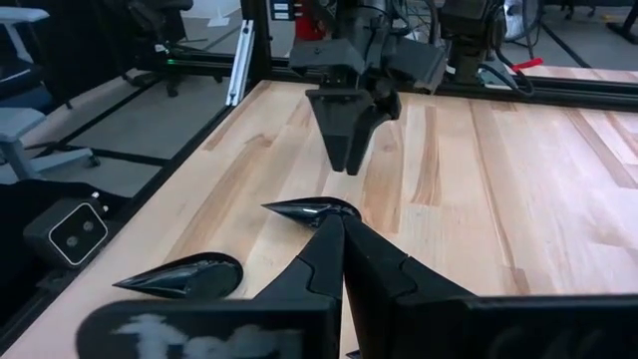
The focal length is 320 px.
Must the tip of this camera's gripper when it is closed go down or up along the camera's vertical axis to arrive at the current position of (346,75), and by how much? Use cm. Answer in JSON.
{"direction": "up", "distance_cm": 10.1}

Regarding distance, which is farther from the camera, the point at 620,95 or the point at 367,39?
the point at 620,95

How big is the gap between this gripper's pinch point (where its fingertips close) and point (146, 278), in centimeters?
22.0

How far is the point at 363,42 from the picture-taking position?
299 millimetres

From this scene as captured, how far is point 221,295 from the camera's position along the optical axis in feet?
0.863

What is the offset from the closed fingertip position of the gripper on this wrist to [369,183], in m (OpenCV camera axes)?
(0.049, -0.010, 0.268)

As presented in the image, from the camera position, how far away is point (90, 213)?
0.951 ft

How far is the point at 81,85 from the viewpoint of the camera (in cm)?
244.2

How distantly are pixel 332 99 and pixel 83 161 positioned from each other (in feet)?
6.641

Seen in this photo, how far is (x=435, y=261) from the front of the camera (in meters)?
0.293

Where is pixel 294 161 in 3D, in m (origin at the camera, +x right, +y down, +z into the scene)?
(-0.030, -0.020, 0.415)

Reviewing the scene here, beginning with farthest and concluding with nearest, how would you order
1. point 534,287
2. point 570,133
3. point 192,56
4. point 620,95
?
point 192,56 → point 620,95 → point 570,133 → point 534,287

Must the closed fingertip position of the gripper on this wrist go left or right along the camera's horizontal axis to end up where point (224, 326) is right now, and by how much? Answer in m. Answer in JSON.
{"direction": "left", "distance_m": 0.021}

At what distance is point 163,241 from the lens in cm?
31.4

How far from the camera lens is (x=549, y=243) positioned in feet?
1.003

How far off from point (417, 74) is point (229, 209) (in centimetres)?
23.1

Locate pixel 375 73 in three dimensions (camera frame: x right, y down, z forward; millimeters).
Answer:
(53, -95, 299)

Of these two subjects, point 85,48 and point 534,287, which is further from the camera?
point 85,48

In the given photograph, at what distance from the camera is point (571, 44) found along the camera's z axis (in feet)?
10.243

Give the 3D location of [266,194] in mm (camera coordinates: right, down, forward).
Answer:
(-57, 21, 366)

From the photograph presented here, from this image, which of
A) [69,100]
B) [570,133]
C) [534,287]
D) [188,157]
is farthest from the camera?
[69,100]

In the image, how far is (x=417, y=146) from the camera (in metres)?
0.437

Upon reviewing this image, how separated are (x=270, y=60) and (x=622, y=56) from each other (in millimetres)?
3662

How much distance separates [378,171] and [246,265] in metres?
0.193

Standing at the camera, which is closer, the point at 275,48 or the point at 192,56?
the point at 275,48

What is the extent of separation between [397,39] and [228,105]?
1.055ft

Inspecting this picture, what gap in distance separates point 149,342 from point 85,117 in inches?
108.67
